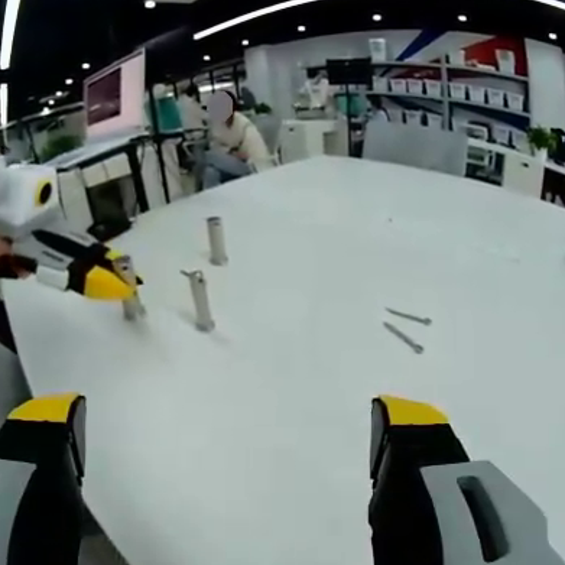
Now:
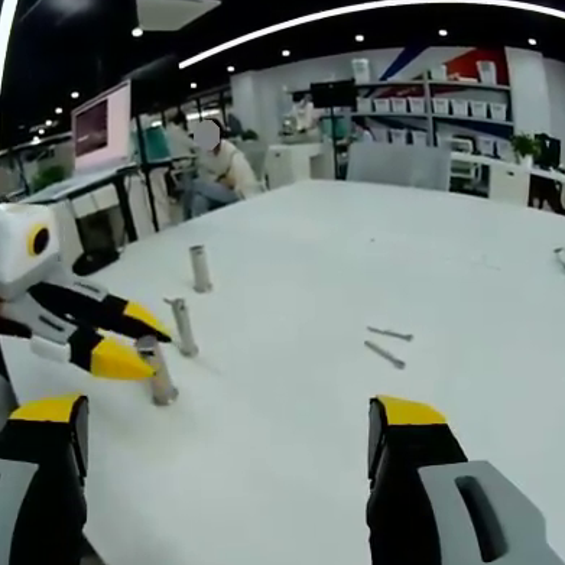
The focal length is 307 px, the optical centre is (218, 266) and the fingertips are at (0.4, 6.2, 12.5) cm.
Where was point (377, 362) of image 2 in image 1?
[395, 345]
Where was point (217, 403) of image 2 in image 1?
[231, 379]
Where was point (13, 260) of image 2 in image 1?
[23, 207]
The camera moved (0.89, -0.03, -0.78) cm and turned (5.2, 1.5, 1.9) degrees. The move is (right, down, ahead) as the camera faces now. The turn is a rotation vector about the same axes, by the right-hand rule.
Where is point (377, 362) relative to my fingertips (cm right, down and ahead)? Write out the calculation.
Same point in image 1: (395, 345)
Lens distortion: too large to triangulate
Estimated depth ~ 25.1 cm
Right of the camera ~ 14.9 cm
Down from the camera ~ 9.0 cm
Offset = (right, down, depth) - fingertips = (14.9, 9.0, 25.1) - (0.4, 6.2, 12.5) = (14.5, 2.8, 12.6) cm
Between the fingers? no
